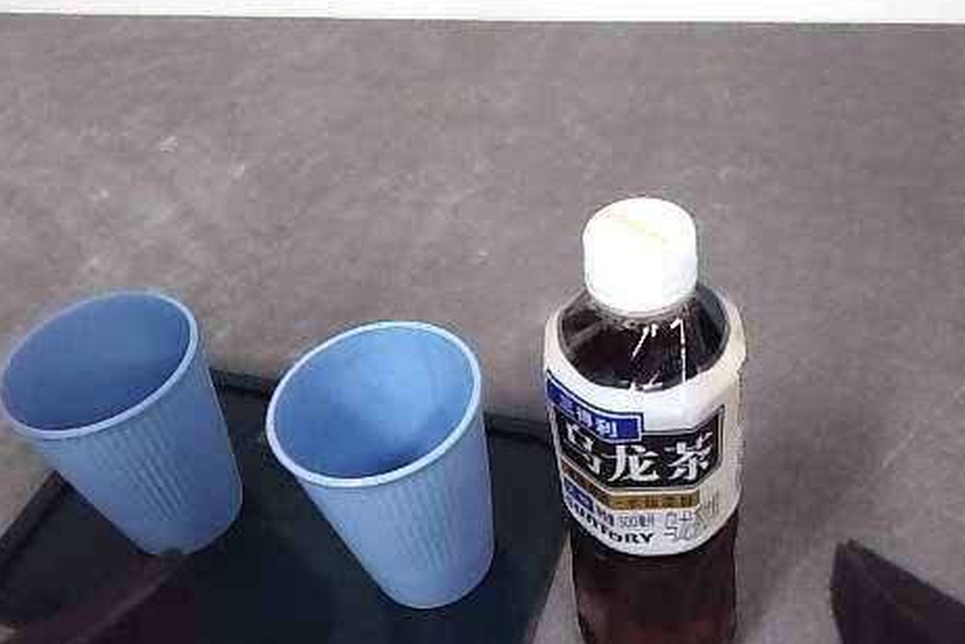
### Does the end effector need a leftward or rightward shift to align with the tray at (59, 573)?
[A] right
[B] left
[B]

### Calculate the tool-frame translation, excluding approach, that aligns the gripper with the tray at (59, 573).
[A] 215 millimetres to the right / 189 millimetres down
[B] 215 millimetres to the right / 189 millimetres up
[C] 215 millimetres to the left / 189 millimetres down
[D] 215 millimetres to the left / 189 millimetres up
[C]

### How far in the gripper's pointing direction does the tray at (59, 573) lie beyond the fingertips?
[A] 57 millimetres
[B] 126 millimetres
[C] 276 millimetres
[C]

